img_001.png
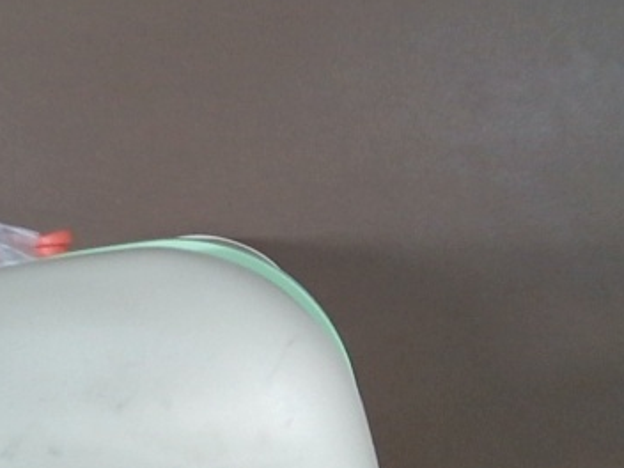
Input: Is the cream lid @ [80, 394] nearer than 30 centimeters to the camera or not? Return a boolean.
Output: True
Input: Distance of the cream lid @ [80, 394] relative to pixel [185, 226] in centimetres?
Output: 20.4
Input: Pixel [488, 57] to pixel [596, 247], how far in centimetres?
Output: 11.7
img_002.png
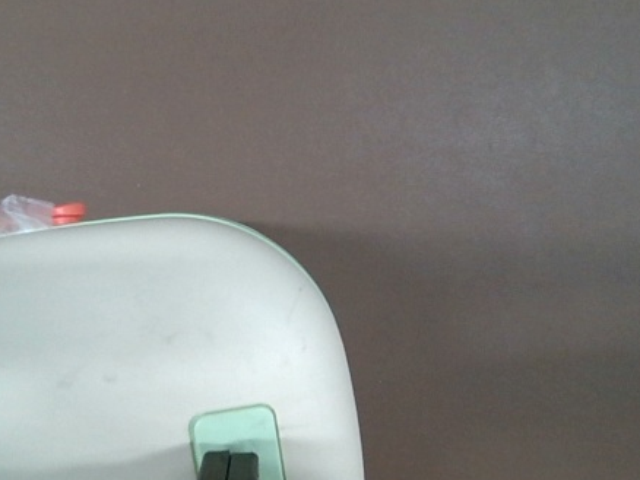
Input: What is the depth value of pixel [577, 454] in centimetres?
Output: 36.8
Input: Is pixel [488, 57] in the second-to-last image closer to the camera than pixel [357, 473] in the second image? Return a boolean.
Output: False
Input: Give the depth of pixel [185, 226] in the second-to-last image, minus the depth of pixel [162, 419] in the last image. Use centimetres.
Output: 20.2
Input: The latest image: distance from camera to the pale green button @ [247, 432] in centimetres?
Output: 15.7
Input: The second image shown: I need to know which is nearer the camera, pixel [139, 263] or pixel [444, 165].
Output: pixel [139, 263]
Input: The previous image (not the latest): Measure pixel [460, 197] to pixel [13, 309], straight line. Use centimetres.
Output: 26.1
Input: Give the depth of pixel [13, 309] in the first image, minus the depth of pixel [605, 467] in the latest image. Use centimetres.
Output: -20.5
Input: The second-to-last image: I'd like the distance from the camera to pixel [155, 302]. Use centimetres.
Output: 16.8
